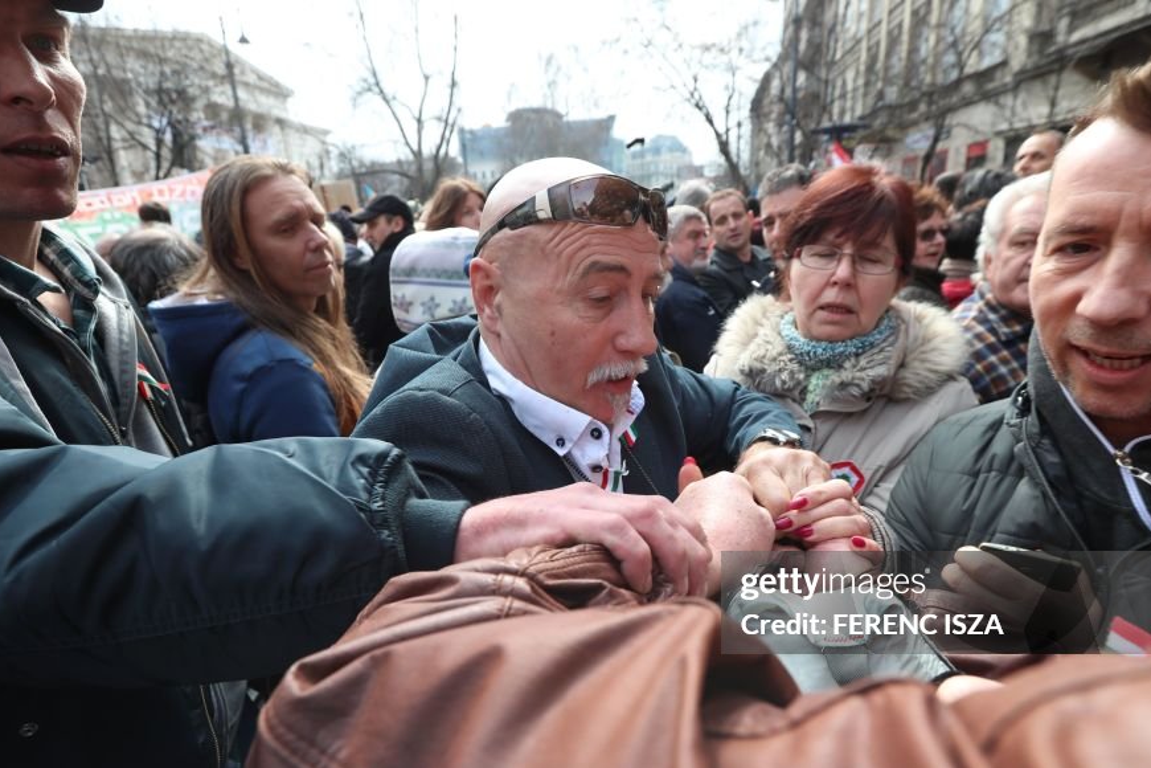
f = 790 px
Give an estimate of the overall length of the sunglasses on head seen at x=588, y=207. (Unit: inches) Leave out the unit.
6.5
Please determine how far apart the black mobile phone seen at x=1037, y=566 and the woman with red hair seen at x=851, y=331 are. (Unit: inches) Leave out the unit.
19.1
quick check: the sunglasses on head seen at x=588, y=207 or the woman with red hair seen at x=851, y=331 closer to cam?
sunglasses on head
Estimate the camera's range to the black mobile phone. (Unit: inches) Leave out the unit.
23.3
